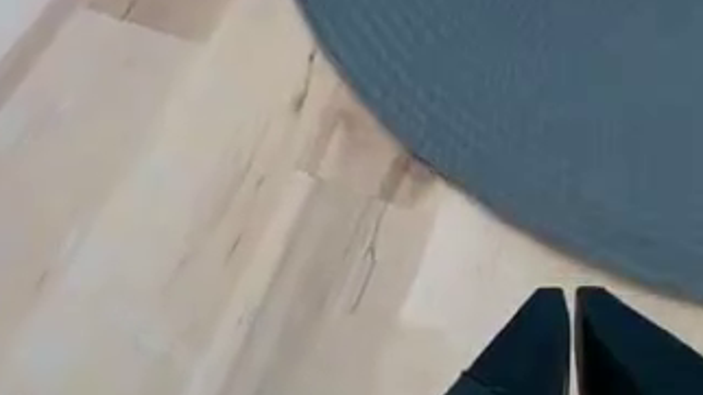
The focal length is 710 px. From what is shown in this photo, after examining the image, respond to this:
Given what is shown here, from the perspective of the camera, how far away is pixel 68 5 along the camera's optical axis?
9.68 inches

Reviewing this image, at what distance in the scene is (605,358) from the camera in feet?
0.253

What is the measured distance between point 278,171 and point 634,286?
0.355 feet

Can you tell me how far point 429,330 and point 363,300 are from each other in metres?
0.020

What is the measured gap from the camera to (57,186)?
21.8 cm

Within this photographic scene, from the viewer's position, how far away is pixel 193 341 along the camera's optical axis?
19.5cm

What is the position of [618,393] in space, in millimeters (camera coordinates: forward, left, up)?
(67, -27, -20)

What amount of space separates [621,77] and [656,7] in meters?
0.033

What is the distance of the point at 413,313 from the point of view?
0.192 meters

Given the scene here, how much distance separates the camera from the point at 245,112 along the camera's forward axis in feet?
0.734

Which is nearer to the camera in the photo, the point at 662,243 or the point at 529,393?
the point at 529,393

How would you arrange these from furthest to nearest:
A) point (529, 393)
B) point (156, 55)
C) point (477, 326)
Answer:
1. point (156, 55)
2. point (477, 326)
3. point (529, 393)

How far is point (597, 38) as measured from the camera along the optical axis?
0.225m

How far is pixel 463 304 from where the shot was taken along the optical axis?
192mm

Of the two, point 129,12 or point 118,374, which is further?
point 129,12

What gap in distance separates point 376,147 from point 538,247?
57 millimetres

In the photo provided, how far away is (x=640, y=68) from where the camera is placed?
8.59 inches

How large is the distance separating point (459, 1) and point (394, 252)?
0.091 m

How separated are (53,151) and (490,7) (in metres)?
0.140

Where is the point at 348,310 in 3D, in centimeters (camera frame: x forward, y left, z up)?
(19.4, 0.0, -3.1)

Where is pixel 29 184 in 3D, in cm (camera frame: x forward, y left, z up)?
(21.9, 8.8, 0.4)

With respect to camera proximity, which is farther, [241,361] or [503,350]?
[241,361]

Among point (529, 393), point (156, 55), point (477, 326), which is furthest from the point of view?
point (156, 55)
